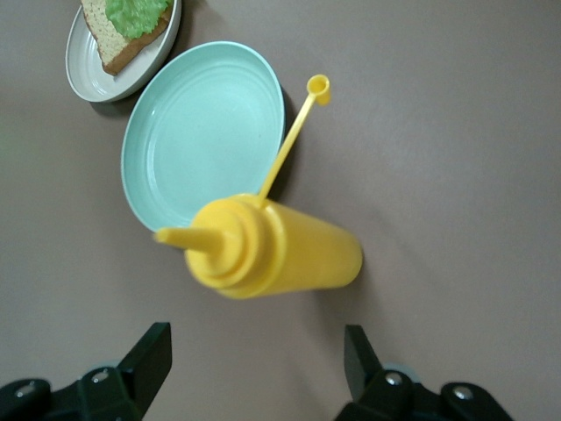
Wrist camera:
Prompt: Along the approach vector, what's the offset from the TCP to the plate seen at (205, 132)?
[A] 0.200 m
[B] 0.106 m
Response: [A]

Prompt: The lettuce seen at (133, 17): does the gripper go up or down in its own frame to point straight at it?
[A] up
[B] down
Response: [A]

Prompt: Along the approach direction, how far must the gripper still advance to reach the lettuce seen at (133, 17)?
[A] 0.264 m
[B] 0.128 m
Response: [A]

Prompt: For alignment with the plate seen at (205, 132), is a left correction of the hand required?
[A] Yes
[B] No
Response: [A]

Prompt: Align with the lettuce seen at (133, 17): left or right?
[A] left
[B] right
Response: [A]

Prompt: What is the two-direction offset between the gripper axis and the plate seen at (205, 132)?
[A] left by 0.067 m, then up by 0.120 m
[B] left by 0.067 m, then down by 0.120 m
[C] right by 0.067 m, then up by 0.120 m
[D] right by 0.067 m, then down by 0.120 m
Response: [A]

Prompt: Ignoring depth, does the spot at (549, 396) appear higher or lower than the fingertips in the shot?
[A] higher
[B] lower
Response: [B]

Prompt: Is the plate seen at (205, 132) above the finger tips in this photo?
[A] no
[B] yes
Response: [B]

